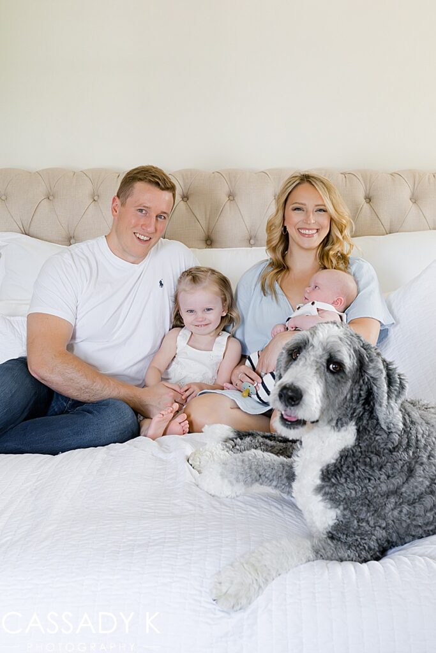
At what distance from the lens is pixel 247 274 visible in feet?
7.24

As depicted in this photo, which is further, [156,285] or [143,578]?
[156,285]

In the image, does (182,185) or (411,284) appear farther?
(182,185)

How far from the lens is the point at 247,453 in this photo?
1.34 metres

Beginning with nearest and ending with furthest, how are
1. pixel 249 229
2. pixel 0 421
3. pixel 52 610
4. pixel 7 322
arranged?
pixel 52 610 → pixel 0 421 → pixel 7 322 → pixel 249 229

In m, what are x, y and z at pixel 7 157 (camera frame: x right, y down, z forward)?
(-1.09, -0.88, 2.89)

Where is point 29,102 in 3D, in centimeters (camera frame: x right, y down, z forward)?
(-97, -115, 285)

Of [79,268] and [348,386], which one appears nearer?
[348,386]

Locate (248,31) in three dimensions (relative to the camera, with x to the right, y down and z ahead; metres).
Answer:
(0.15, -1.45, 2.74)

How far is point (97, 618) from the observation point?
0.99 meters

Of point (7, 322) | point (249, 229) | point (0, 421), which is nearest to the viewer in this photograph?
point (0, 421)

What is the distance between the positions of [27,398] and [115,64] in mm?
1813

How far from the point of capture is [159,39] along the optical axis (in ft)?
9.07

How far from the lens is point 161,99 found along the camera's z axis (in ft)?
9.19

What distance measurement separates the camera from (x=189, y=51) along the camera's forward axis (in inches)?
109

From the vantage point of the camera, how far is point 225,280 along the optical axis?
2146mm

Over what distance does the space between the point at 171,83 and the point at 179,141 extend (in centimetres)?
28

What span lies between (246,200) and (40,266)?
97cm

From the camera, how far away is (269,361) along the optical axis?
6.16ft

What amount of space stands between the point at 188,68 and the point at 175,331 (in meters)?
1.45

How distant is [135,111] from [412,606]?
100 inches

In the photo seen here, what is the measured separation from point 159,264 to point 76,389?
23.5 inches

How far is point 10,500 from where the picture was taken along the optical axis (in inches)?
50.6
